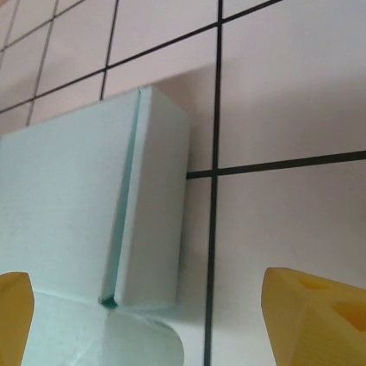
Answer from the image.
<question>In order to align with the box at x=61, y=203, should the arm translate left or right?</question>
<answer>left</answer>
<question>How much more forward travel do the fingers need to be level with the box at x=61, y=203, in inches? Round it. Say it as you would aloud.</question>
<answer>three inches</answer>
